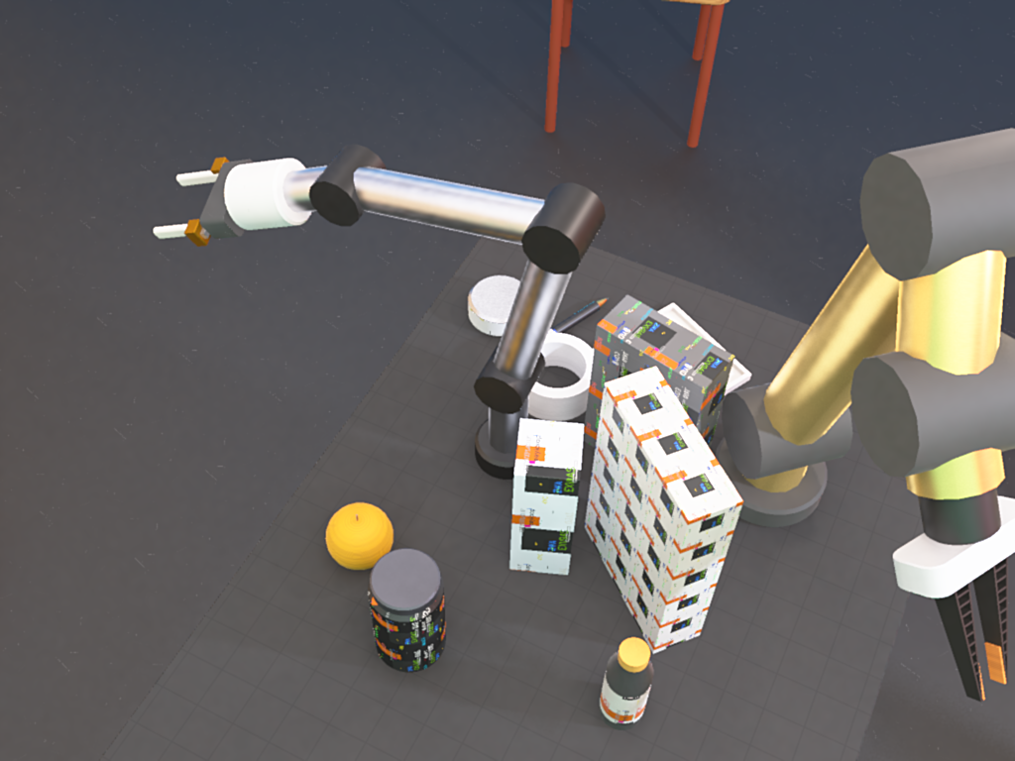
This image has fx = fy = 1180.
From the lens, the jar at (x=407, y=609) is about 3.8 feet away.
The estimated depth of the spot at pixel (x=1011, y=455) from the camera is 8.3 feet.
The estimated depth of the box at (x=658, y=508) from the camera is 3.7 feet.
